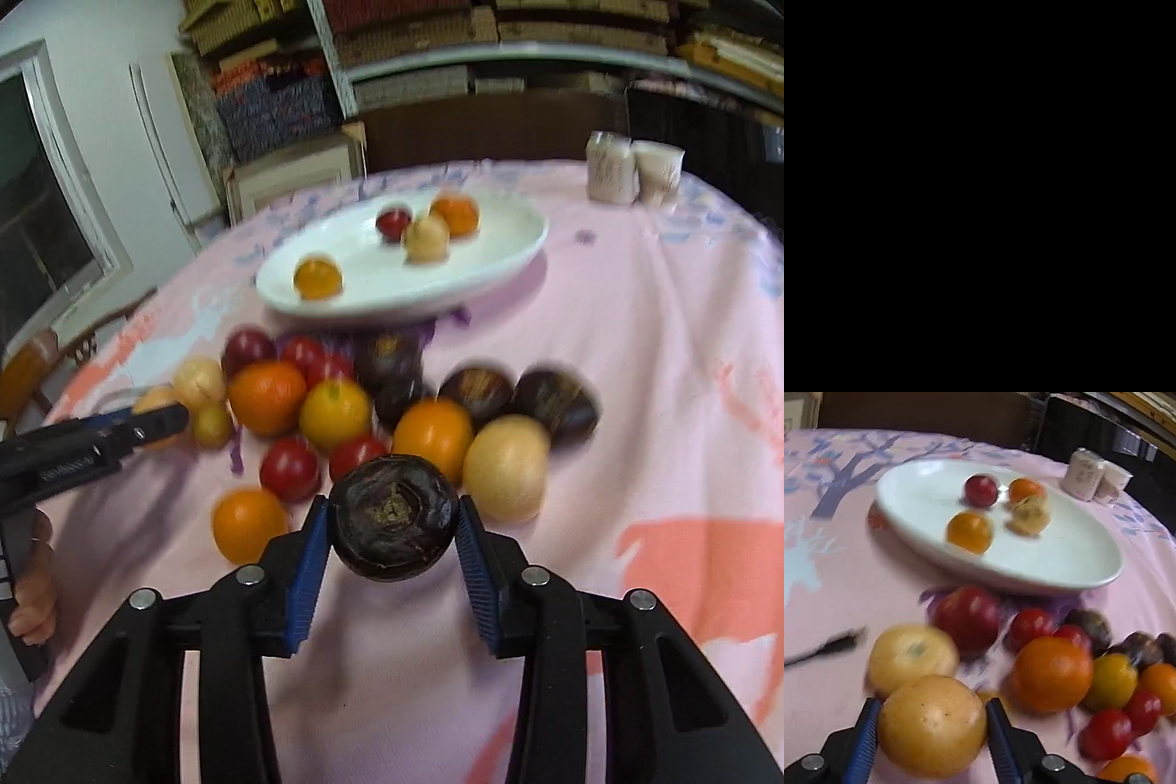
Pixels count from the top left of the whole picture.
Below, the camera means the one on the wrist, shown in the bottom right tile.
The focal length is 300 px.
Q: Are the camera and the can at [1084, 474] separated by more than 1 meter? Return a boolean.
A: False
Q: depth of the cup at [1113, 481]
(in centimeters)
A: 51.5 centimeters or so.
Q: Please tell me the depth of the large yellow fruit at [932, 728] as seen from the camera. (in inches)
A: Depth: 3.6 inches.
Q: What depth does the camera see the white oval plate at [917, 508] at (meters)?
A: The depth is 0.292 meters.
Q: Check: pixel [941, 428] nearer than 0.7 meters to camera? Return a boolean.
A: False
